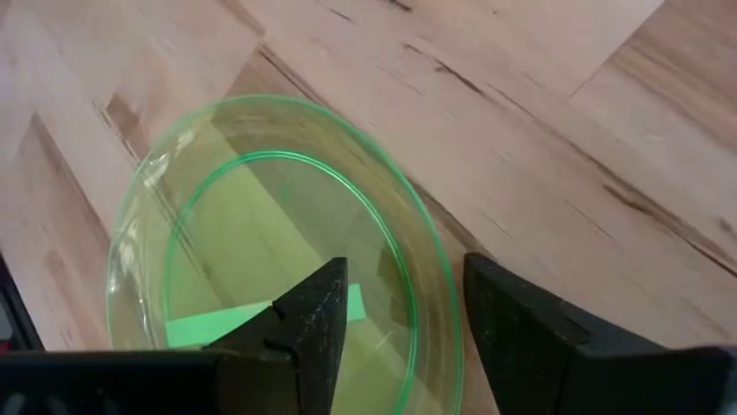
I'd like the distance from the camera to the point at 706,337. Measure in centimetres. 8.6 cm.
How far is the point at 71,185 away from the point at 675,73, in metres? 0.281 m.
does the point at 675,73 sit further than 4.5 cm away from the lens Yes.
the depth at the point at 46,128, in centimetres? 22.9 cm.
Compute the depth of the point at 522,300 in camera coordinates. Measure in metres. 0.077 m.
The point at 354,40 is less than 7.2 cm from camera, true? No.
